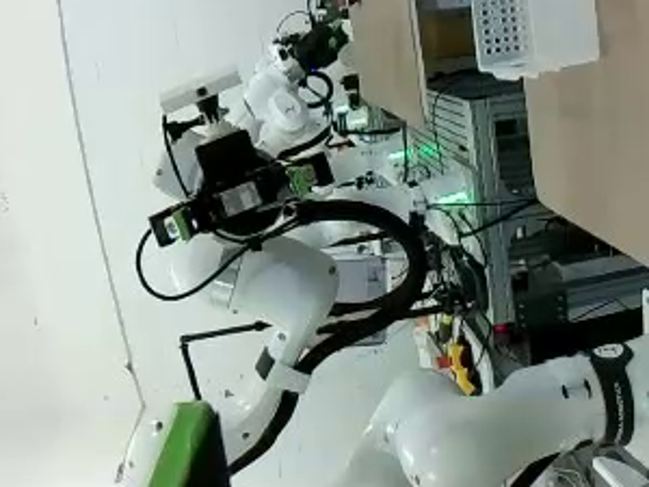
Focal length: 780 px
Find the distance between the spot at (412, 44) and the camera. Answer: Roughly 175.0cm
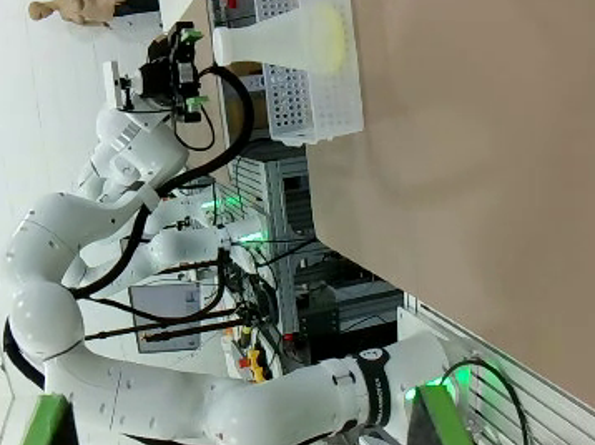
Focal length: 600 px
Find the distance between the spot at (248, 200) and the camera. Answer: Roughly 213.3cm
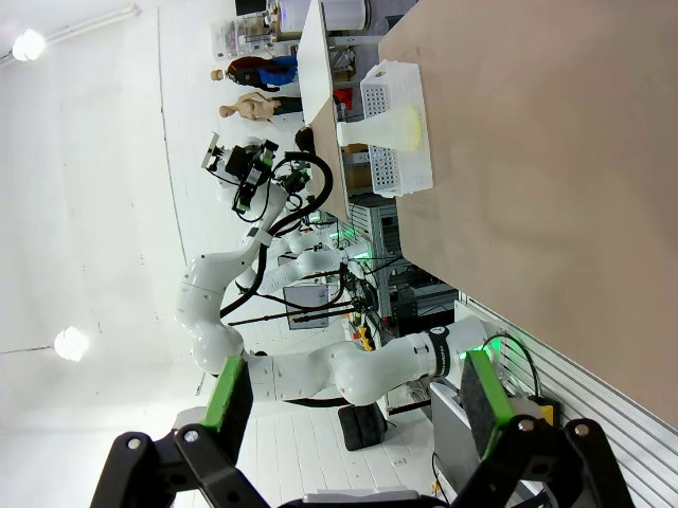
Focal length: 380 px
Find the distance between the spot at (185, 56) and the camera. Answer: Roughly 389.7cm
